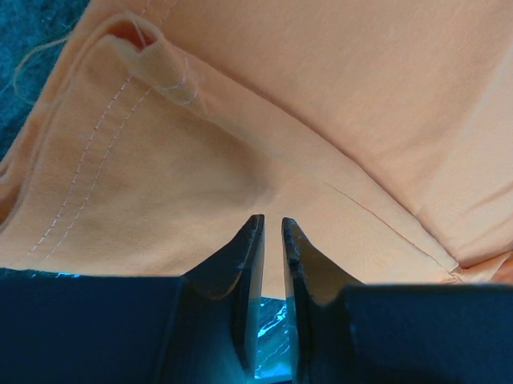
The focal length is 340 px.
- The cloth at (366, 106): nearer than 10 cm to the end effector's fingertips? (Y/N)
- Y.
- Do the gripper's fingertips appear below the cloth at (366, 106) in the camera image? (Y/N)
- Y.
